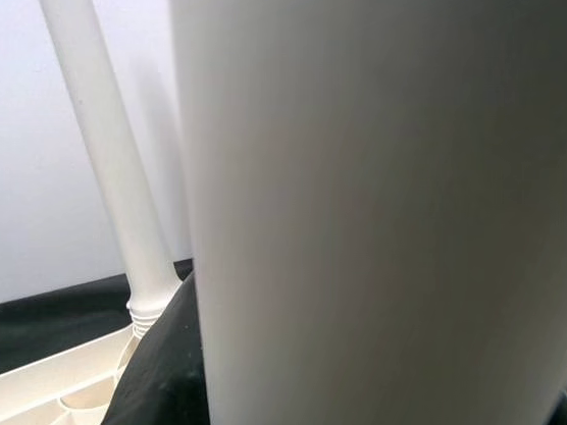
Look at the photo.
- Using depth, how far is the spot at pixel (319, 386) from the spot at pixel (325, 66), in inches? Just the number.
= 1.8
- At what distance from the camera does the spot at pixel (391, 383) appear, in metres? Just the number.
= 0.059
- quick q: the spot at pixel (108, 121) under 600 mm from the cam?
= Yes.
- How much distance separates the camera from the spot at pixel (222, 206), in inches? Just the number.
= 2.4
